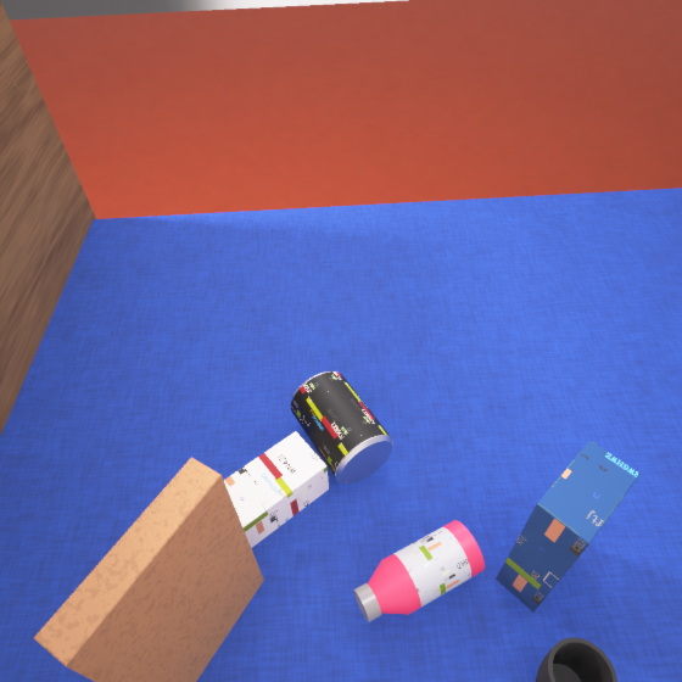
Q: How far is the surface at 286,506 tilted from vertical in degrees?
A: About 0 degrees
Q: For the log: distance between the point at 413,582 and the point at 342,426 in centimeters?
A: About 16 centimeters
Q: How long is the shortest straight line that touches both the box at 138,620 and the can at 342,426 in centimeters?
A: About 12 centimeters
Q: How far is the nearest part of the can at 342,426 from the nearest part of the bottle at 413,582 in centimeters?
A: About 9 centimeters
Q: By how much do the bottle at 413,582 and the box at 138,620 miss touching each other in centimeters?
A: About 9 centimeters
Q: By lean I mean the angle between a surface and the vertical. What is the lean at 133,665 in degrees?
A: About 0 degrees
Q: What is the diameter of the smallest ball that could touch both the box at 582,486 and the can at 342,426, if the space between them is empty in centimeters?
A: About 16 centimeters
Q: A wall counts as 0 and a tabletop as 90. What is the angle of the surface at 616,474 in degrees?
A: About 90 degrees
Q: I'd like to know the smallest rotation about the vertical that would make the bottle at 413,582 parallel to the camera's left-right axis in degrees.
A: About 27 degrees
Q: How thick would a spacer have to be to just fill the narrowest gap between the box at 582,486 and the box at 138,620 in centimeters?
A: About 23 centimeters
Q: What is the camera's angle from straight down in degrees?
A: About 42 degrees
